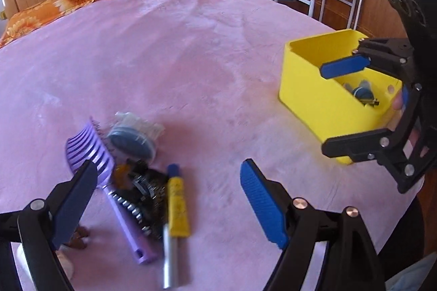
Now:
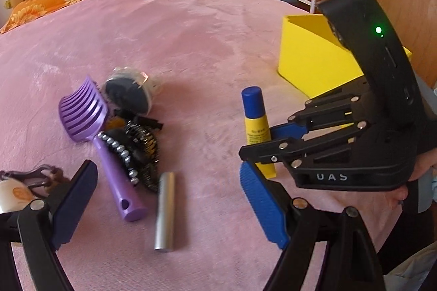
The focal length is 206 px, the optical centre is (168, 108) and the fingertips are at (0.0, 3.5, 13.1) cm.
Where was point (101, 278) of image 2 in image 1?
out of view
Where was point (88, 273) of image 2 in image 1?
out of view
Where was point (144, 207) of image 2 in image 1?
[155, 254]
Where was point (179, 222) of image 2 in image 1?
[183, 263]
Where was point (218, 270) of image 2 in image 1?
out of view
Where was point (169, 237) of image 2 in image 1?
[174, 276]
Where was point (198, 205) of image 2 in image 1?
[200, 250]
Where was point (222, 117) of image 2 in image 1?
[222, 162]
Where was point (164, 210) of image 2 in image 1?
[169, 254]
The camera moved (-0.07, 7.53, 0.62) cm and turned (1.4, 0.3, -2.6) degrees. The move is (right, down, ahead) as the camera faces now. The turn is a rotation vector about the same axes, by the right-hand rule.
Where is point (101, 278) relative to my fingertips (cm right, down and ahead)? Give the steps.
Match in image 1: out of view, so can't triangulate
Depth ≈ 12.8 cm
Right of the camera ≈ -5.9 cm
Down from the camera ≈ 14.9 cm
From the fingertips = (right, down, depth) − fingertips = (-5.9, 14.9, 12.8) − (0.0, 3.5, 13.1) = (-5.9, 11.4, -0.3) cm
Between the fingers? no
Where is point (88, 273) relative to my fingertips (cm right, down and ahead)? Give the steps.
Match in image 1: out of view, so can't triangulate
Depth ≈ 13.1 cm
Right of the camera ≈ -7.2 cm
Down from the camera ≈ 14.9 cm
From the fingertips = (right, down, depth) − fingertips = (-7.2, 14.9, 13.1) − (0.0, 3.5, 13.1) = (-7.2, 11.4, 0.0) cm
Between the fingers? no
